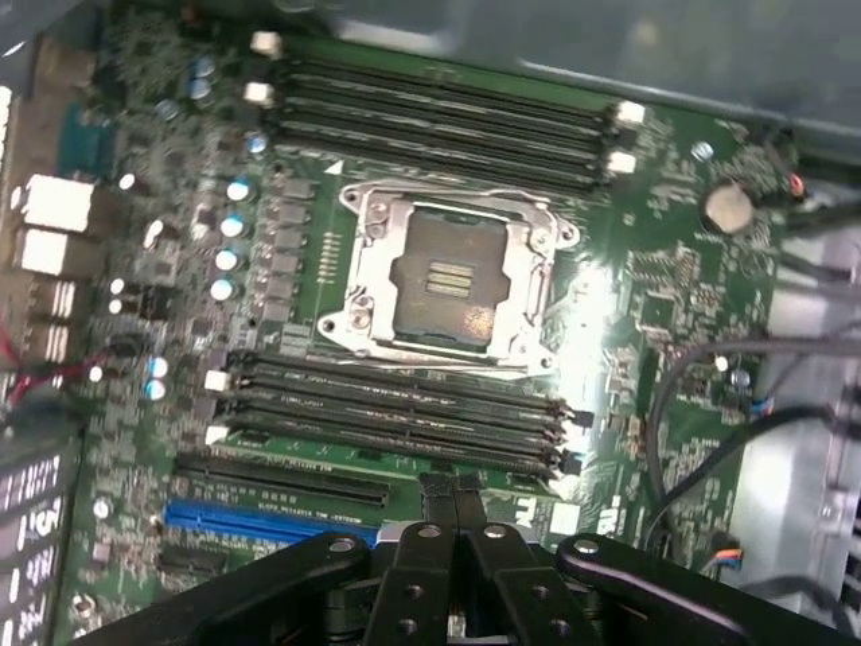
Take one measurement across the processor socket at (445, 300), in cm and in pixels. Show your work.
Physical span ≈ 7.6 cm
Opposite edges: (439, 367), (457, 190)
Span in pixels = √((457 − 439)² + (367 − 190)²) = 178 px
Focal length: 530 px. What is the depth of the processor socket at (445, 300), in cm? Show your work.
Depth = focal length × physical span / span in pixels = 530 × 7.6 / 178 = 22.6 cm
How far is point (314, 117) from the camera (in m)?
0.220
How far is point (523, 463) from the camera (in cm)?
22.5
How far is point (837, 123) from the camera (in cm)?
21.9
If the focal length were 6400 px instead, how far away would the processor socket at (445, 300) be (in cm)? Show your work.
Depth = focal length × physical span / span in pixels = 6400 × 7.6 / 178 = 273.3 cm
